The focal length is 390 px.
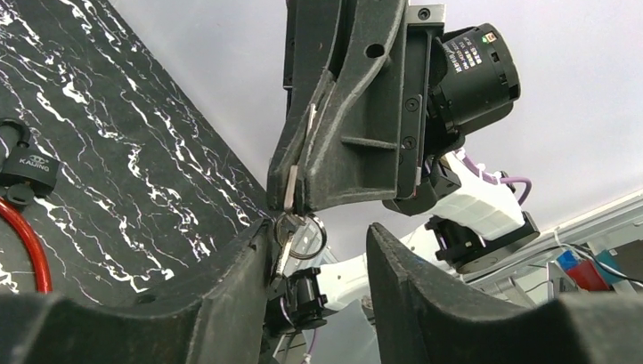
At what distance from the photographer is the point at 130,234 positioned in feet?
1.85

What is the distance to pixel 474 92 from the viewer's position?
0.24m

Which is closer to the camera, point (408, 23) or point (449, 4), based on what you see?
point (408, 23)

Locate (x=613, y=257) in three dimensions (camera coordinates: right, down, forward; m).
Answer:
(0.569, 0.148, 0.739)

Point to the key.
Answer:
[296, 235]

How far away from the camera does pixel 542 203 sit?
76.0 centimetres

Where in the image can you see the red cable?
(8,214)

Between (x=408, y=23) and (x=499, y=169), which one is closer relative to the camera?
(x=408, y=23)

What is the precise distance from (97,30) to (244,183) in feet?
1.32

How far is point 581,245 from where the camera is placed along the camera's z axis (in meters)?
0.75

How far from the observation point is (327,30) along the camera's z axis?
0.17 meters

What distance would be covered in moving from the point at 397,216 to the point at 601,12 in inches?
20.23

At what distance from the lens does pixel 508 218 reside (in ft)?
1.42

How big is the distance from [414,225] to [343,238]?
173 millimetres

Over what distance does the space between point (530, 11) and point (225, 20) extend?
560 millimetres

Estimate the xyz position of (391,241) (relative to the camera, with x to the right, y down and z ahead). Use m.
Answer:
(0.021, 0.018, 0.115)

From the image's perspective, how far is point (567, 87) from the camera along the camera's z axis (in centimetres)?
66.7

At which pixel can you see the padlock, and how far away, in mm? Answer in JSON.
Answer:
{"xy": [27, 170], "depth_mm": 467}

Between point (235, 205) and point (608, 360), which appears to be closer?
point (608, 360)

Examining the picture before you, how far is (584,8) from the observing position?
2.020 ft
